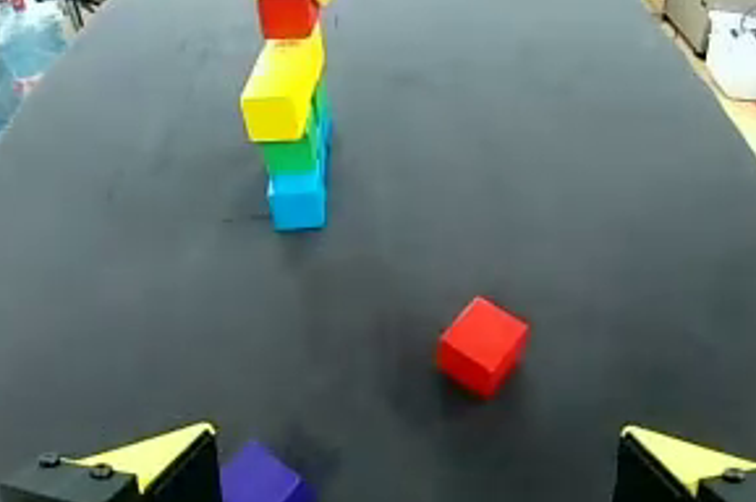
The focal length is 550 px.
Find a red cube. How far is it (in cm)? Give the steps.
Location: (480, 351)
Edge pixels: (457, 379), (505, 314)
Span in the image = √((505 - 457)² + (379 - 314)²) = 81 px
Actual span ≈ 3.8 cm
Distance from the camera = focal length · actual span / span in the image = 550 · 3.8 / 81 = 25.8 cm
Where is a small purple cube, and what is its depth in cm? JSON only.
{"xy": [265, 495], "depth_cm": 20.2}
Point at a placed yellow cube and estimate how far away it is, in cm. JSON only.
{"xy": [275, 103], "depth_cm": 28.4}
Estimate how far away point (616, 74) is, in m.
0.453
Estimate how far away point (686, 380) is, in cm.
25.8
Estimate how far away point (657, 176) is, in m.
0.363
